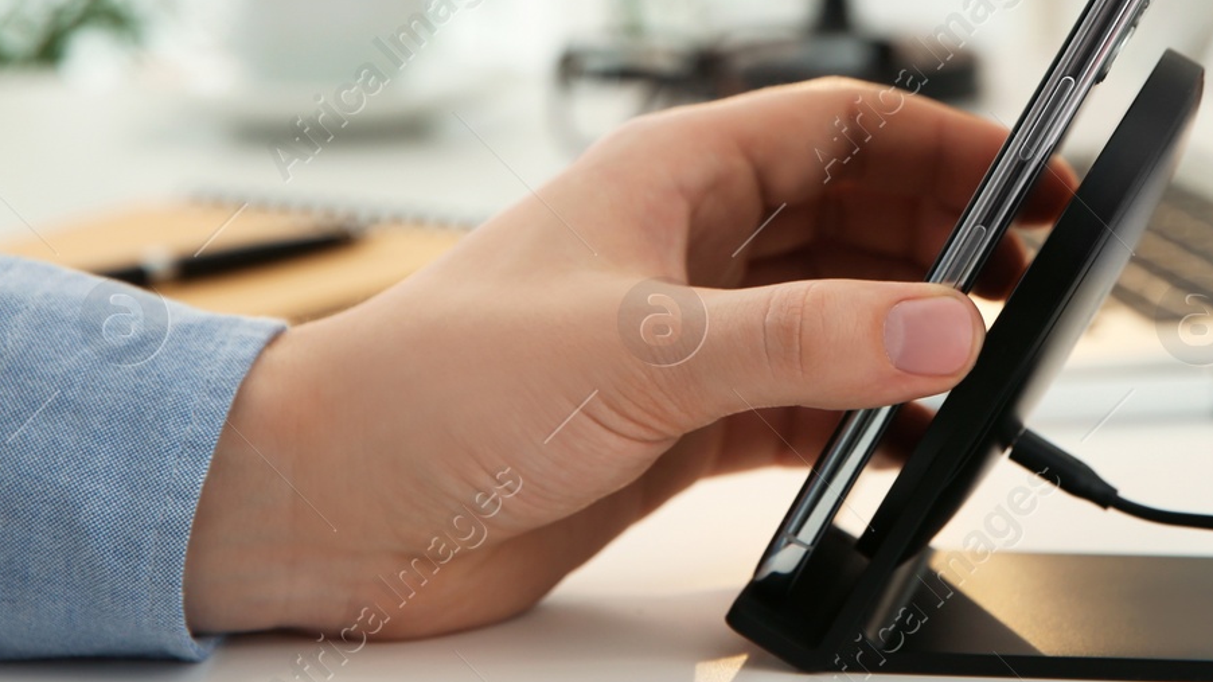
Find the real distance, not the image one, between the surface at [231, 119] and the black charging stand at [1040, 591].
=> ~53.4cm
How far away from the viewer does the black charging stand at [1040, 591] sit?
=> ~51.5cm
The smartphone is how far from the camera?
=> ~48.2cm
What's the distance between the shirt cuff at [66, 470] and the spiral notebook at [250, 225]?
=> ~24.9cm
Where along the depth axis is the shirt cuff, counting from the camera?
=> ~49.2cm
